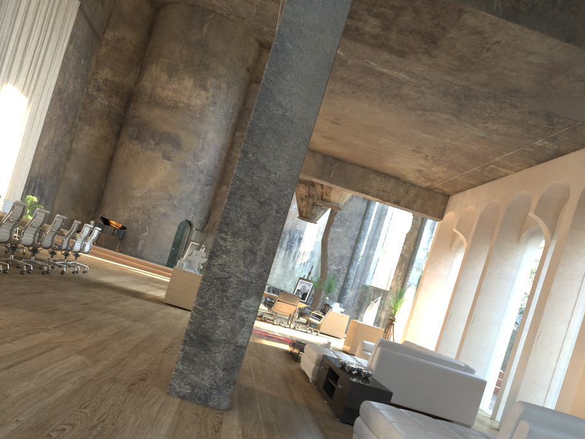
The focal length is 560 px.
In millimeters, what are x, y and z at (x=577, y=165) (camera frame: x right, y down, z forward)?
(3752, -697, 7595)

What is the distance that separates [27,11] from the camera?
58.1 ft

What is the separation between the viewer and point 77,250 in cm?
1130

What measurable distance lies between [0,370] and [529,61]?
447 cm

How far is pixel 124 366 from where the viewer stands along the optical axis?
422cm

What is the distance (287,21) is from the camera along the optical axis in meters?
4.11

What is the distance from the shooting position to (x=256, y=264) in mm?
3927

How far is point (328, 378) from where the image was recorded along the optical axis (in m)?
5.56

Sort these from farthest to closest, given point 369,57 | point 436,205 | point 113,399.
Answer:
point 436,205
point 369,57
point 113,399

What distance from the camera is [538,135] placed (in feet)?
25.0

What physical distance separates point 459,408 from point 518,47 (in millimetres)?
3927

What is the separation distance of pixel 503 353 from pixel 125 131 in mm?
23938

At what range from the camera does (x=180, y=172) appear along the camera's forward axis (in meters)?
25.1

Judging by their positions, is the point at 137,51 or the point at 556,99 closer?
the point at 556,99

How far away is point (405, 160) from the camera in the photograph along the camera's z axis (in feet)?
34.6

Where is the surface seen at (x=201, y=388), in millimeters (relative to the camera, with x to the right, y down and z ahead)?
(-640, 1184, 3804)

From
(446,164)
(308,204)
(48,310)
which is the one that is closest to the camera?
(48,310)

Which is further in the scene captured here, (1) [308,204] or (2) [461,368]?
(1) [308,204]

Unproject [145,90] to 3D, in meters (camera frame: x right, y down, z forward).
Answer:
(-6.53, -5.64, 25.78)

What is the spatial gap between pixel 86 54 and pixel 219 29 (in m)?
5.78

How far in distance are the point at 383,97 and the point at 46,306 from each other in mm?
5129

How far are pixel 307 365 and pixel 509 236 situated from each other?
4513 millimetres

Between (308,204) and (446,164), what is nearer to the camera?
(446,164)
